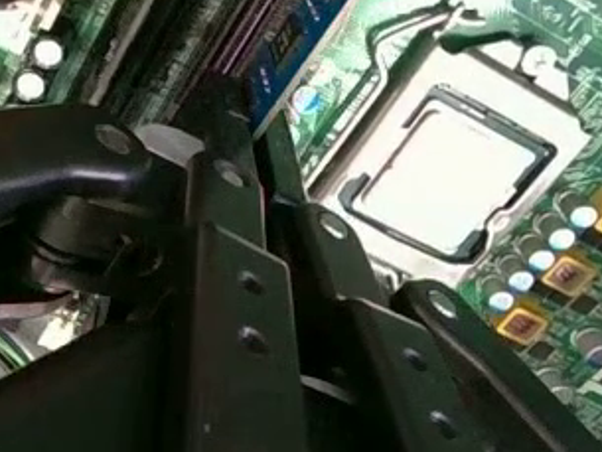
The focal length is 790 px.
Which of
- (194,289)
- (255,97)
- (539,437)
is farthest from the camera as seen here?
(255,97)

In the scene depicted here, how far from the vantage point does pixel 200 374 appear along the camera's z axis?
0.078m

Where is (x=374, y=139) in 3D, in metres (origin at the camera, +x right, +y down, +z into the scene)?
(0.016, -0.020, 0.184)

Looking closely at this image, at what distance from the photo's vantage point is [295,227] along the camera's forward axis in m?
0.130

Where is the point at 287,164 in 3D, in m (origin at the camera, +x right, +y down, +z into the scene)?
(-0.003, -0.012, 0.150)

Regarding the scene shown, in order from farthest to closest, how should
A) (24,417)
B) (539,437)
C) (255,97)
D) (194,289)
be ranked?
(255,97) > (539,437) > (194,289) > (24,417)

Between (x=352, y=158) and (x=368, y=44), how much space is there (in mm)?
27

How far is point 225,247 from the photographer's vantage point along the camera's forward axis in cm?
10.1

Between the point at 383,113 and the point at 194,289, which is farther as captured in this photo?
the point at 383,113

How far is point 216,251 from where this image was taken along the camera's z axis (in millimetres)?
99

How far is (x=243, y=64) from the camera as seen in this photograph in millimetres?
170

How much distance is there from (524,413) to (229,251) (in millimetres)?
47

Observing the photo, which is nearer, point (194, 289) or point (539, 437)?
point (194, 289)

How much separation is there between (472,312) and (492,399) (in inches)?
0.71

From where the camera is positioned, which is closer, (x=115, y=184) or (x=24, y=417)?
(x=24, y=417)

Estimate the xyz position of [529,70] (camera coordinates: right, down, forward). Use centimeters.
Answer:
(5.0, -3.5, 18.1)

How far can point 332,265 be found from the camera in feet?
0.397

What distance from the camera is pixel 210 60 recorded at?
0.169 m

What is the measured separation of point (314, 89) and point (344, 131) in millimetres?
12

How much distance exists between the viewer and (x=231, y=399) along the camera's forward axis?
0.253 feet

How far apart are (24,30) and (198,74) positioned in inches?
1.62

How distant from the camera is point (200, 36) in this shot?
166mm

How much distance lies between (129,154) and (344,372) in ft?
0.143
